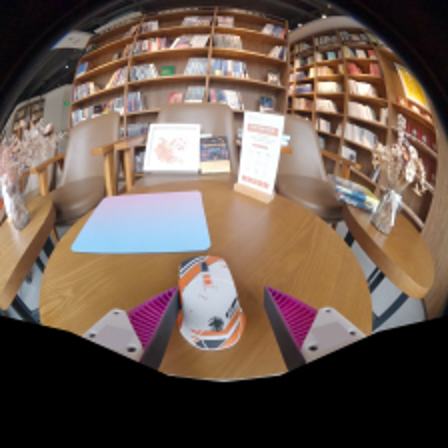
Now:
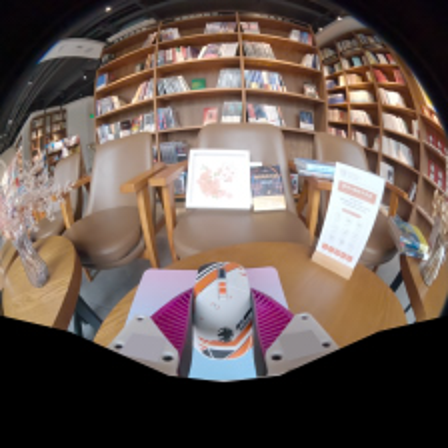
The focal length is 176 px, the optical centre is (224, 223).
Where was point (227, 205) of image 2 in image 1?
[178, 168]
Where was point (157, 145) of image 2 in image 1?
[124, 126]
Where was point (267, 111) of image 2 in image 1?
[227, 95]
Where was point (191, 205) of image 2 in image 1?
[148, 168]
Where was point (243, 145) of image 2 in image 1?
[196, 120]
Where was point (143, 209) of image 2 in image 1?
[107, 170]
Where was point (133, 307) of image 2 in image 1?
[91, 217]
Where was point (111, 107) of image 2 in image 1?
[86, 92]
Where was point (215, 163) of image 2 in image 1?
[170, 134]
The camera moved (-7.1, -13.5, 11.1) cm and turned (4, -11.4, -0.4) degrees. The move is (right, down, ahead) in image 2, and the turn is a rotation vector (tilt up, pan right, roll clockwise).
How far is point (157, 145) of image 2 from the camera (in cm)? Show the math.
In image 1: (124, 126)
Lens distortion: too large to triangulate
Estimated depth: about 159.9 cm
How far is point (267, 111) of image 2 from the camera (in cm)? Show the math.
In image 1: (227, 95)
Lens distortion: too large to triangulate
Estimated depth: about 137.4 cm
